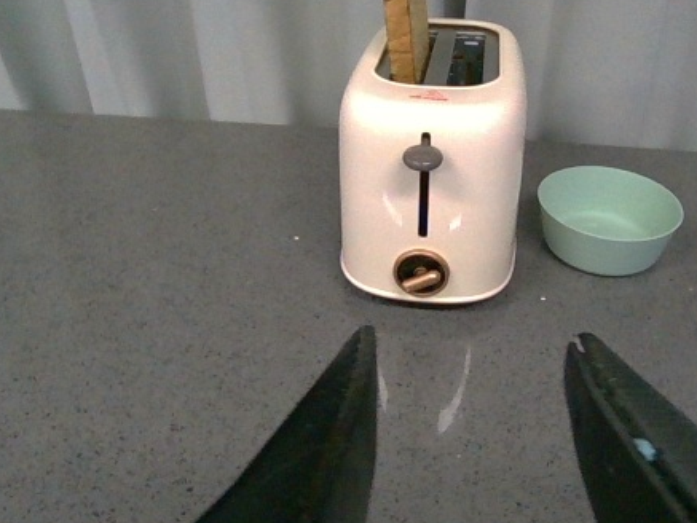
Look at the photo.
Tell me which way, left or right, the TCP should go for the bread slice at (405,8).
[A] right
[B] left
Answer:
[B]
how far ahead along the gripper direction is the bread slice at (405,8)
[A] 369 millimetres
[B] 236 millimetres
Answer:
[A]
